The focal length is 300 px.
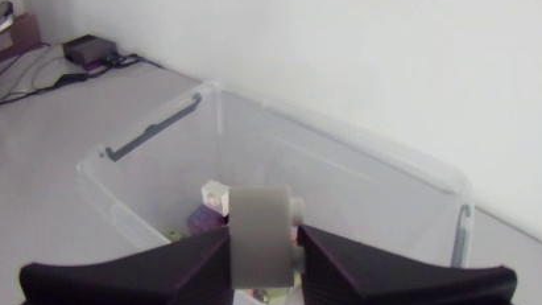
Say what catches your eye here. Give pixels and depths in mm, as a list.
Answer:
- white brick (261,210): 101 mm
- container (141,148): 258 mm

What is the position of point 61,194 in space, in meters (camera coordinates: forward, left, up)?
(0.394, 0.337, -0.068)

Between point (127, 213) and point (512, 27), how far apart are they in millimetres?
479

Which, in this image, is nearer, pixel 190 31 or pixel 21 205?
pixel 21 205

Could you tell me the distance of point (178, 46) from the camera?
0.700 meters

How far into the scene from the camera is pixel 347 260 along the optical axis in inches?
2.44

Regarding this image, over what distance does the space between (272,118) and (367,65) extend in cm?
24.7

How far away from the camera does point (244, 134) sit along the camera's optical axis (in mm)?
324

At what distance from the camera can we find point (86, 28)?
972mm

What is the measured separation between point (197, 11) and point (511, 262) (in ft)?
2.555

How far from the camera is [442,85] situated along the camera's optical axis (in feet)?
1.289

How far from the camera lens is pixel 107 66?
763mm

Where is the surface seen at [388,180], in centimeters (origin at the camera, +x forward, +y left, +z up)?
(25.7, -10.6, -2.5)

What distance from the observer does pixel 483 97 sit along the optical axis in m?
0.358

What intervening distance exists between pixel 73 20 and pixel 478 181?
1506mm

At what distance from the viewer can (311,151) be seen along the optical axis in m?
0.289

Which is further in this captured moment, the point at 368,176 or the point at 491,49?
the point at 491,49

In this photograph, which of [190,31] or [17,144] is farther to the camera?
[190,31]
